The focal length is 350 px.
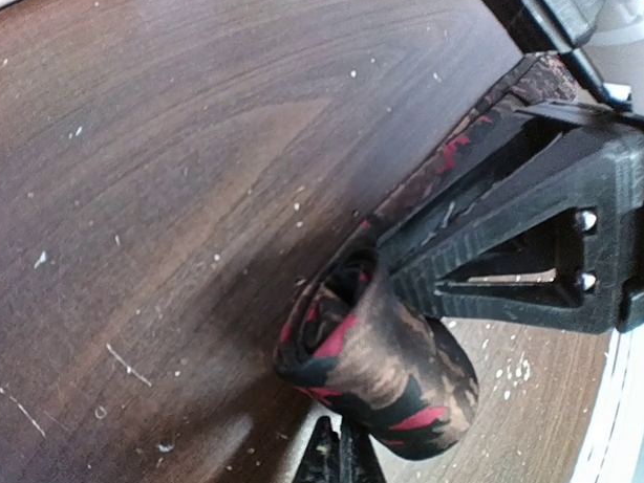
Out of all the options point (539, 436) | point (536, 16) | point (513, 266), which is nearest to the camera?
point (536, 16)

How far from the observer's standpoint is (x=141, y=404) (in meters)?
0.089

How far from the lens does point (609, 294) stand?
8.2cm

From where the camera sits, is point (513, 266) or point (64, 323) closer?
point (64, 323)

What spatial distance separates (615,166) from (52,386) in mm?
167

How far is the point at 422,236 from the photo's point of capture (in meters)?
0.114

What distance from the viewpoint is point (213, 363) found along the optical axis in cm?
10.3

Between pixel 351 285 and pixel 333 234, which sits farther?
pixel 333 234

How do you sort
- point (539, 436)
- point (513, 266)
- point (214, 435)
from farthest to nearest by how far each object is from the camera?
1. point (539, 436)
2. point (513, 266)
3. point (214, 435)

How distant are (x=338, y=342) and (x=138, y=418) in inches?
2.67

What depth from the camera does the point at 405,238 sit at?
0.376 ft

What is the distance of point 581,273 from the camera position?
0.085m

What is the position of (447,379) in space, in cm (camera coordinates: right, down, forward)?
(3.3, 3.6, 8.4)

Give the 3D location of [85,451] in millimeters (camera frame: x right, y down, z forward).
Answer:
(-72, 62, 77)

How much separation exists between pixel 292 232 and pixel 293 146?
37 millimetres

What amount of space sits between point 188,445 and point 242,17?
18.4 centimetres

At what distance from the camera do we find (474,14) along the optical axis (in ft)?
0.892

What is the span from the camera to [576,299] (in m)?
0.091

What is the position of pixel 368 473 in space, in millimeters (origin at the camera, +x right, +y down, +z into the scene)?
(9, 48, 62)

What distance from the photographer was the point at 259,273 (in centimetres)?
11.8

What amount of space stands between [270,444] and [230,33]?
172mm

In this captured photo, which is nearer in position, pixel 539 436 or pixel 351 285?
pixel 351 285
